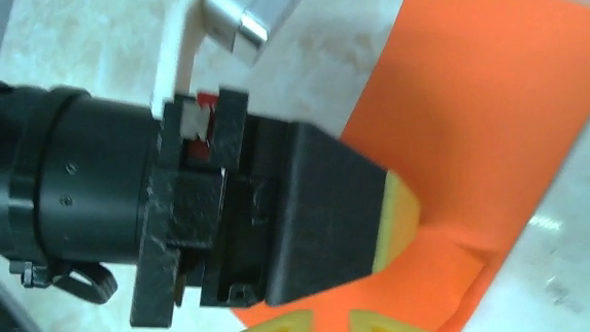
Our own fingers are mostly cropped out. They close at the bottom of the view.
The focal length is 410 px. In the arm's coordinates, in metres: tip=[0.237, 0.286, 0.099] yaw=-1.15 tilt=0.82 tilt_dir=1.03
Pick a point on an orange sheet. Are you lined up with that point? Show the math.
Orange sheet: pixel (490, 77)
Going straight down, the gripper lands at: (443, 295)
Offset right in the picture ≈ 0.026 m
Offset up in the picture ≈ 0.088 m
Picture right, in the arm's axes = (cos(yaw), sin(yaw)) = (cos(-1.15), sin(-1.15)) = (0.408, -0.913)
Picture up, in the arm's axes = (-sin(yaw), cos(yaw)) = (0.913, 0.408)
Move = offset right × picture right + offset up × picture up = 0.026 × (0.408, -0.913) + 0.088 × (0.913, 0.408) = (0.091, 0.012) m
New position = tip + move = (0.237, 0.286) + (0.091, 0.012) = (0.328, 0.298) m
Length of the move = √(0.091² + 0.012²) = 0.092 m
Lined up (within 0.02 m)? 0.092 ≥ 0.02, so no
